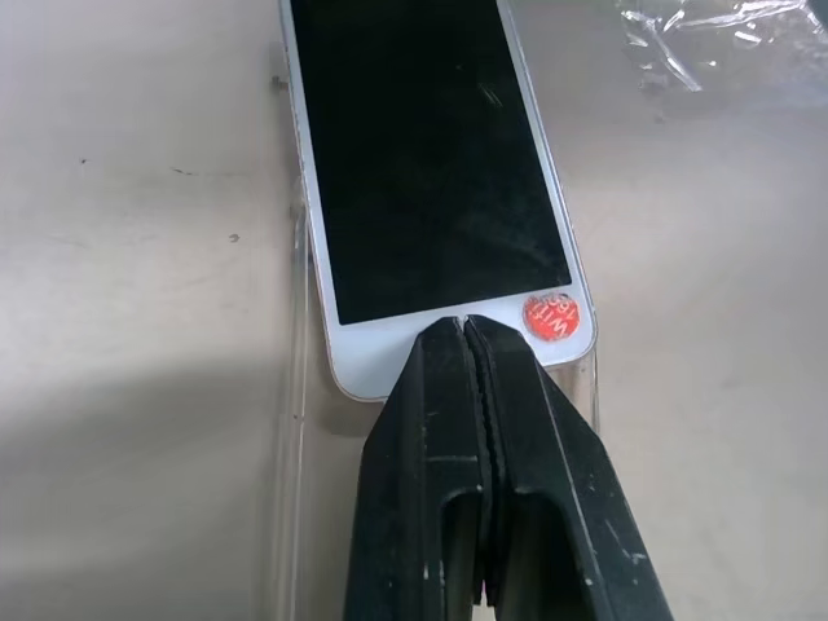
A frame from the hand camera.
Along the viewing direction, how far away is the little orange sticker, in millimetres?

104 millimetres

Would you mind estimating how wide the little orange sticker is, in millimetres?

11 millimetres

In three-dimensional space, how far apart are the phone and the little orange sticker, in millimetres?

42 millimetres

Looking at this photo, what's the depth of the phone, in millimetres?

113 millimetres

